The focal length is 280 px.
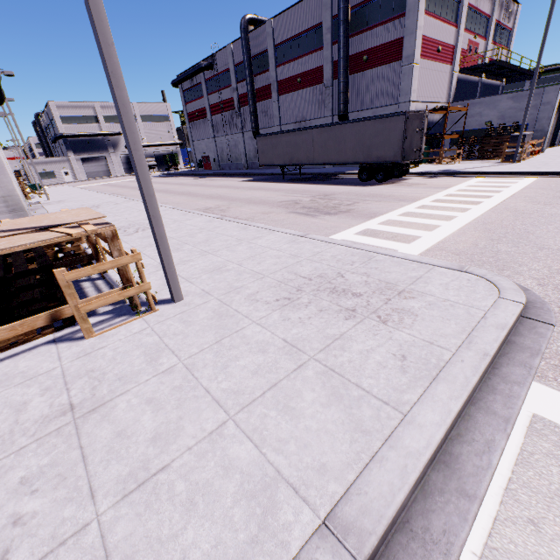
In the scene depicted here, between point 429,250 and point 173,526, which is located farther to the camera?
point 429,250

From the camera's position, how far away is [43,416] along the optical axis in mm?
3168

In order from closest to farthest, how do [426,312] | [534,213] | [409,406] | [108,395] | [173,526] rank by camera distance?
[173,526]
[409,406]
[108,395]
[426,312]
[534,213]

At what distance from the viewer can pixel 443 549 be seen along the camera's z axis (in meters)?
2.00

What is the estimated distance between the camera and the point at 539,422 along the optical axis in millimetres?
2859

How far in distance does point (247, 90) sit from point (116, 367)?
38.4 metres

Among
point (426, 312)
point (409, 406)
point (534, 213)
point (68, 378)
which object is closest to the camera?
point (409, 406)

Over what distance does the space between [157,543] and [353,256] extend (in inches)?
231

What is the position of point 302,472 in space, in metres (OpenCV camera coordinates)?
(0.19, 1.63, 2.38)

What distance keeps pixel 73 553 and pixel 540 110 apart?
115 feet

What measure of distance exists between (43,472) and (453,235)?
9.60m

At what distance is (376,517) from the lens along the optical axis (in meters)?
2.03

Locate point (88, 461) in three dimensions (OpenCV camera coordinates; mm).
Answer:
(-1802, 1711, 2639)

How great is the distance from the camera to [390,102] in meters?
24.1

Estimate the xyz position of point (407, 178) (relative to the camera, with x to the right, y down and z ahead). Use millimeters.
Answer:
(8802, -6988, 19359)

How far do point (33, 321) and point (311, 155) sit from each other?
22.3 metres

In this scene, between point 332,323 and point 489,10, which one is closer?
point 332,323

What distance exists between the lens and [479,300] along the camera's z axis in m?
4.49

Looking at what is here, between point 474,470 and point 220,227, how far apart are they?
972 cm

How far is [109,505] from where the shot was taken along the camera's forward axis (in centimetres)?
228

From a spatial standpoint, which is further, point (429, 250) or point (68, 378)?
point (429, 250)

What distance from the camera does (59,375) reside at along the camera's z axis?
12.4 feet

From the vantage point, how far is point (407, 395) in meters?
2.98
